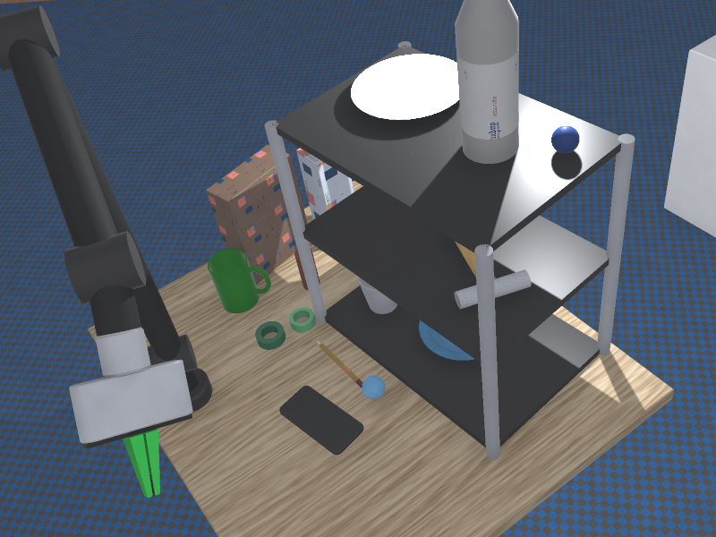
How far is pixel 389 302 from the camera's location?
1472 millimetres

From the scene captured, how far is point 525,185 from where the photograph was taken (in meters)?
1.035

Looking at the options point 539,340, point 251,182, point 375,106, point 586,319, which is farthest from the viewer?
point 586,319

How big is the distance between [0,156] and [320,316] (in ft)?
9.530

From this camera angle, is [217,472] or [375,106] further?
[217,472]

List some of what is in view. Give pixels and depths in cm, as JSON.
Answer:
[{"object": "pen", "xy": [340, 364], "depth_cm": 143.1}, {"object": "ball", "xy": [373, 387], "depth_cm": 135.2}]

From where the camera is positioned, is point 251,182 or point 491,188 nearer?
point 491,188

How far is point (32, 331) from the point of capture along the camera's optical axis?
2953mm

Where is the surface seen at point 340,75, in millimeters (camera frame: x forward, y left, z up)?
(3910, 84, 934)

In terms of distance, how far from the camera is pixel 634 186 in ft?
9.997

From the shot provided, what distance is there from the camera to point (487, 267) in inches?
38.09

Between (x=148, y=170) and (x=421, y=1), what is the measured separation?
1781 mm

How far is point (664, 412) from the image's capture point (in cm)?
234.2

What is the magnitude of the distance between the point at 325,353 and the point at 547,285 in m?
0.452

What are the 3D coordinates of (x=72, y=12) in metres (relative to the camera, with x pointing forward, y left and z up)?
(4.850, 1.712, 1.534)

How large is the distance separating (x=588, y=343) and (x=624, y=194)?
343 millimetres

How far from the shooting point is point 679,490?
2.167m

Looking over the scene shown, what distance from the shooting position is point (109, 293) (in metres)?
0.845
